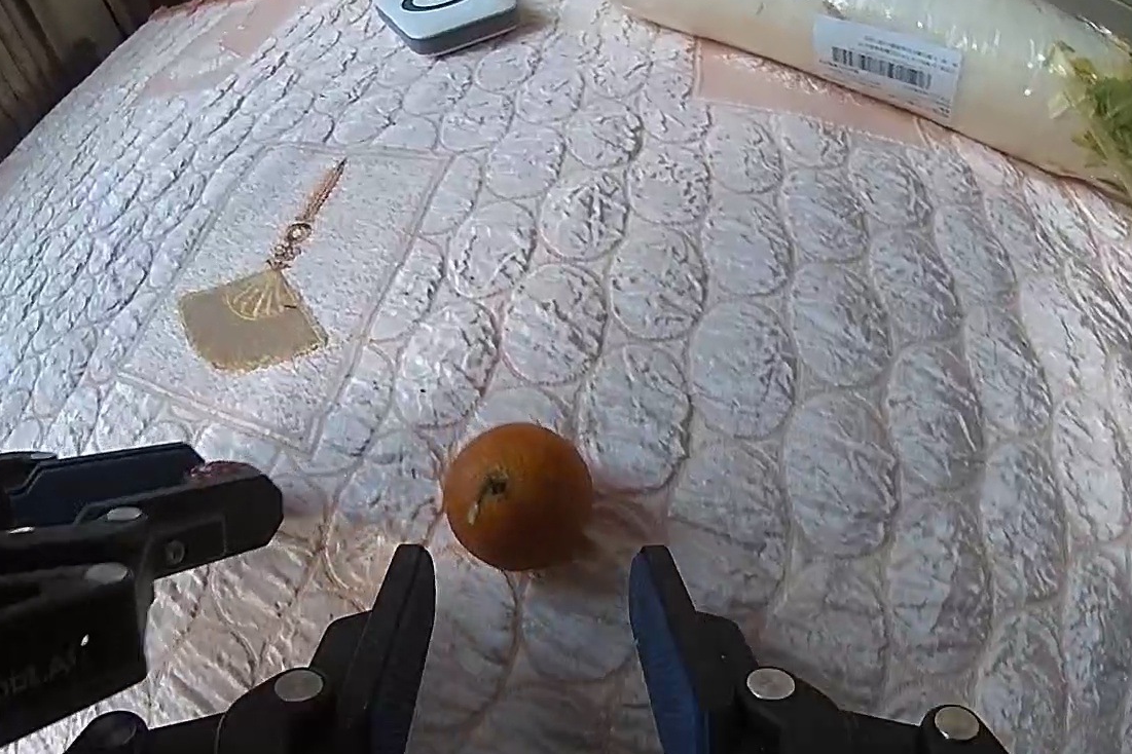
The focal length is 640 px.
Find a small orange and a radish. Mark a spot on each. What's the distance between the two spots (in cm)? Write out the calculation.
Small orange: pixel (518, 489), depth ≈ 12.7 cm
Radish: pixel (902, 25), depth ≈ 17.1 cm
Difference in the image plane ≈ 21.1 cm
Depth difference = 17.1 − 12.7 = 4.4 cm
Total distance = √(difference in the image plane² + depth difference²) = √(21.1² + 4.4²) = 21.6 cm
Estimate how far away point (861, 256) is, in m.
0.177
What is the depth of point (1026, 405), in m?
0.139
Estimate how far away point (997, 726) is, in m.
0.100
